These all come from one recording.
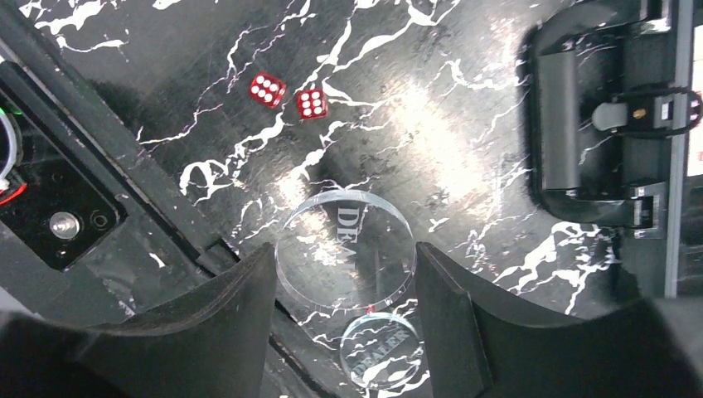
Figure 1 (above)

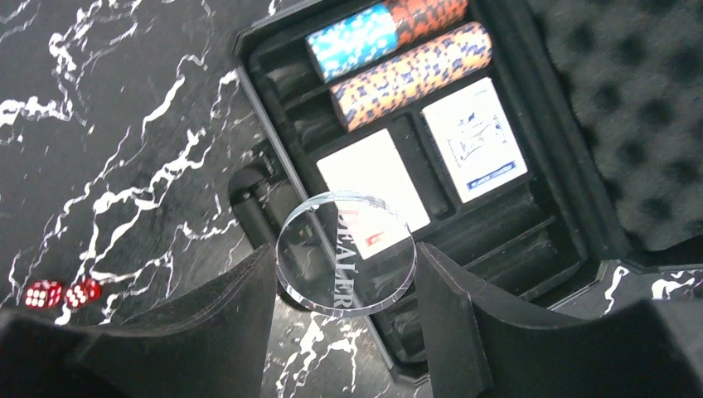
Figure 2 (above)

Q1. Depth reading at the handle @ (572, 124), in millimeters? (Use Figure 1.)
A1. 230 mm

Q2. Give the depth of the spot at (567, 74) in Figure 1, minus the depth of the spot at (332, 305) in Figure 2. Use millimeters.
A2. 67 mm

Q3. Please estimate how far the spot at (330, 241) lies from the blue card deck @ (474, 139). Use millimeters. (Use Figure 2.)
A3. 216 mm

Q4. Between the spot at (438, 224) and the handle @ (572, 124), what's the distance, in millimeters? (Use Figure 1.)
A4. 108 mm

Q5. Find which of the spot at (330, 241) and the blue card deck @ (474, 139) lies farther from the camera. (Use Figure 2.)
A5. the blue card deck @ (474, 139)

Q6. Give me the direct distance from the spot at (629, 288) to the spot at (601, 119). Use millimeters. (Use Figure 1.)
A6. 124 mm

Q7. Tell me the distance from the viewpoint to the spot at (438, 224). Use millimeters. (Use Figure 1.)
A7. 264 mm

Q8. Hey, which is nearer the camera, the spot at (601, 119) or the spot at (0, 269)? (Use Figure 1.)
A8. the spot at (601, 119)

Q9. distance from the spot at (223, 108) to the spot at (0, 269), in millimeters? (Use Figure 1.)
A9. 210 mm

